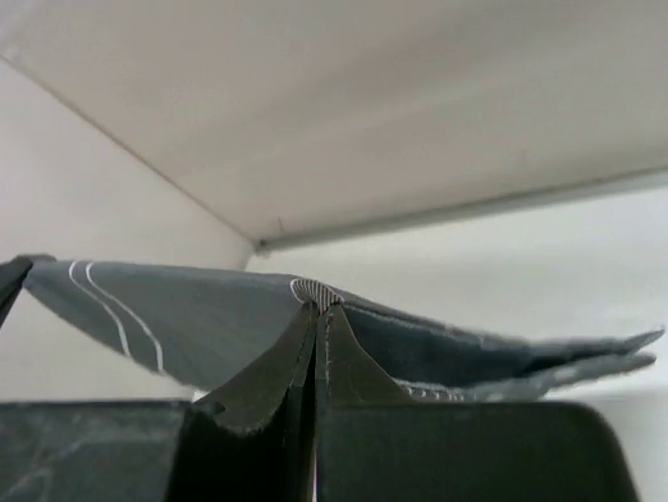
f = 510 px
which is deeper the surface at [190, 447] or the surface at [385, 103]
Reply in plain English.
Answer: The surface at [385, 103] is deeper.
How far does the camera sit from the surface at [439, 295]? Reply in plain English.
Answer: Approximately 0.725 m.
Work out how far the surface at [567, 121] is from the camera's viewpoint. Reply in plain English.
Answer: Maybe 0.597 m.
